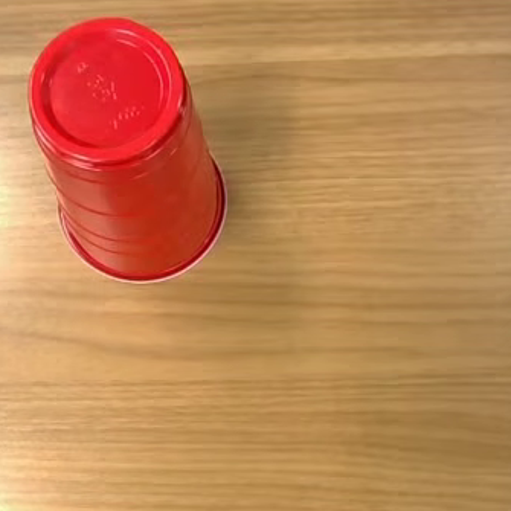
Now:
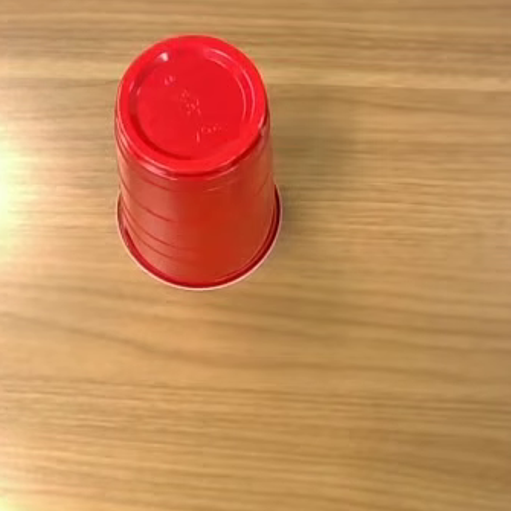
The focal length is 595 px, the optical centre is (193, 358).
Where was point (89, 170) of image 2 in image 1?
[27, 168]
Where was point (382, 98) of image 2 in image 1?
[322, 72]
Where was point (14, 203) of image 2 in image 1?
out of view
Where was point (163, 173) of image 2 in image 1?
[85, 164]
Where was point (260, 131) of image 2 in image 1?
[180, 112]
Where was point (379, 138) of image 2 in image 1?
[321, 113]
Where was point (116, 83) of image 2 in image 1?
hidden
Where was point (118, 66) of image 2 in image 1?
hidden
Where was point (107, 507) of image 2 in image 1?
out of view
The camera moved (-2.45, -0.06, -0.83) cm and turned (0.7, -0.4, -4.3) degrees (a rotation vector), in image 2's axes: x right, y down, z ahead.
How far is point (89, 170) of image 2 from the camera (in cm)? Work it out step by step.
Same point in image 1: (27, 168)
Lens distortion: small
Without the rotation = (27, 168) rotated by (-0.7, 0.4, 4.3) degrees = (46, 165)
Disparity in x = 46 - 89 = -43 px
Pixels from centre = 46 - 193 = -147 px
Depth = (focal length · move right - pixels from centre · move ahead) / disparity = (595 · (-2.45) - (-147) · (-0.83)) / (-43) = (-1457.75 - 122.01) / (-43) = -1579.76 / (-43) = 36.7 cm
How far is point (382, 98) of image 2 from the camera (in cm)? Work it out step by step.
Same point in image 1: (322, 72)
Lens distortion: small
Without the rotation = (322, 72) rotated by (-0.7, 0.4, 4.3) degrees = (346, 91)
Disparity in x = 346 - 382 = -36 px
Pixels from centre = 346 - 193 = 153 px
Depth = (focal length · move right - pixels from centre · move ahead) / disparity = (595 · (-2.45) - 153 · (-0.83)) / (-36) = (-1457.75 - (-126.99)) / (-36) = -1330.76 / (-36) = 37.0 cm
